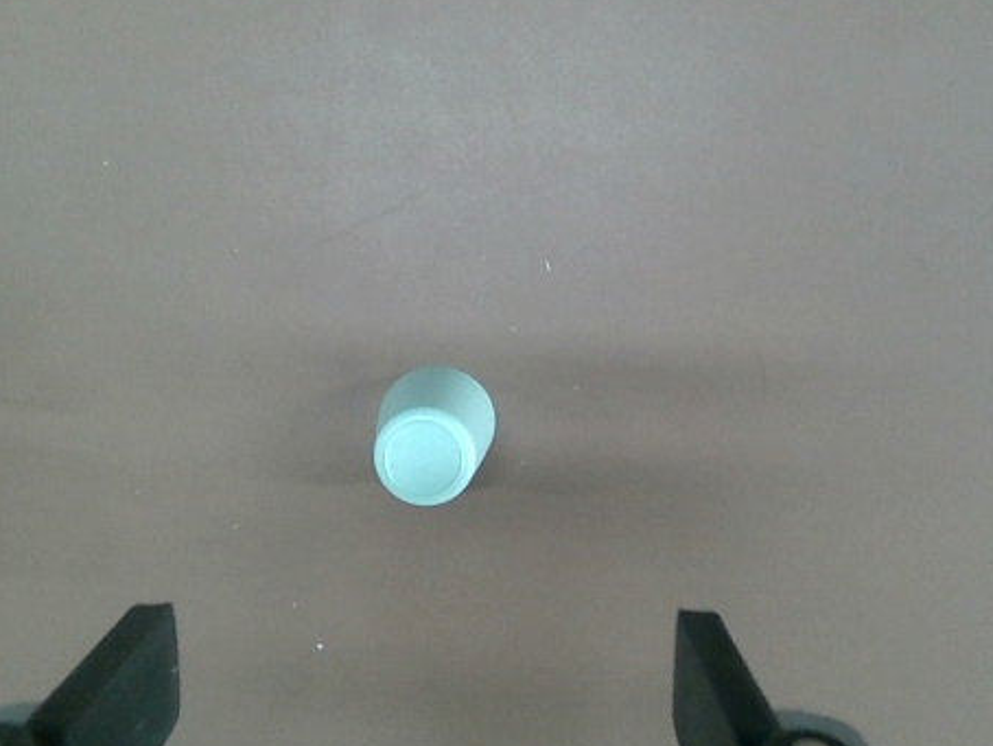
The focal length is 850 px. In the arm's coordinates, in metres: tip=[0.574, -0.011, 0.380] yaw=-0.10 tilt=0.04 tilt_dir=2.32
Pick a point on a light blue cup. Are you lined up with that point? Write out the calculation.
Light blue cup: at (438, 412)
Spot straight below the gripper: (484, 360)
Gap right in the image ≈ -0.022 m
Gap up in the image ≈ -0.016 m
Image right, in the arm's axes = (cos(yaw), sin(yaw)) = (cos(-0.10), sin(-0.10)) = (0.995, -0.100)
Image up, in the arm's axes = (-sin(yaw), cos(yaw)) = (0.100, 0.995)
Move = gap right × image right + gap up × image up = -0.022 × (0.995, -0.100) + (-0.016) × (0.100, 0.995) = (-0.023, -0.014) m
Target = tip + move = (0.574, -0.011) + (-0.023, -0.014) = (0.551, -0.025) m
Length of the move = √((-0.023)² + (-0.014)²) = 0.027 m
Lined up (within 0.02 m)? 0.027 ≥ 0.02, so no
